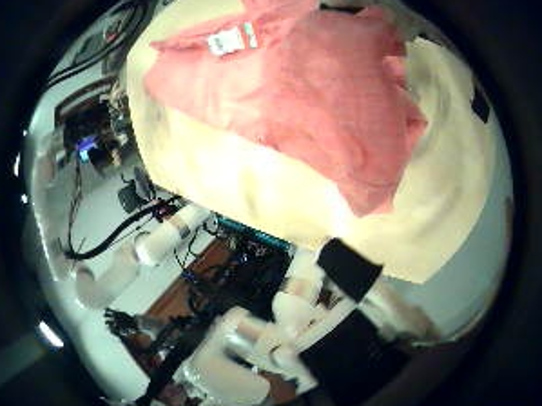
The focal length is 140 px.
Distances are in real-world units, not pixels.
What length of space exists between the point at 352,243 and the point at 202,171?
422 millimetres

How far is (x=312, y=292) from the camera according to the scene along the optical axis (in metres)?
0.260

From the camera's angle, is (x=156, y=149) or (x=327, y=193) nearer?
(x=327, y=193)

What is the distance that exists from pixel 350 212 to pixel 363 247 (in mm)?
98

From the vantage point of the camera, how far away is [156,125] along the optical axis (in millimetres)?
335

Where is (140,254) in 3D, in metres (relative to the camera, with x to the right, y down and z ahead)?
(-0.403, 0.162, 0.294)

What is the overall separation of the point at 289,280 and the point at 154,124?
2.104ft

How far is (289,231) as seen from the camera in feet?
1.084

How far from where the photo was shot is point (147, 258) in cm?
30.0

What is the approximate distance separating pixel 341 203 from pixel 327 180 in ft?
0.170

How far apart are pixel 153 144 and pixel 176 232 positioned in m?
0.375

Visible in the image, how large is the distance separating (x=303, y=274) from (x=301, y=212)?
143mm

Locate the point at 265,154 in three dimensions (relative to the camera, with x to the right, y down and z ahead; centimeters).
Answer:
(-0.9, -8.9, 24.6)

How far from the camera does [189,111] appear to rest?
0.763ft

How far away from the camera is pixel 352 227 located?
0.245m

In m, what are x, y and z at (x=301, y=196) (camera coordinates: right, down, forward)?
(0.060, -0.012, 0.263)

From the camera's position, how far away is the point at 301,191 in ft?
0.837

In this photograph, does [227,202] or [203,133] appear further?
[227,202]

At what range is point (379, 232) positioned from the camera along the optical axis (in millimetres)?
222

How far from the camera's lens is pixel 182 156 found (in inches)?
14.18

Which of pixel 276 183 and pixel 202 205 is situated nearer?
pixel 276 183
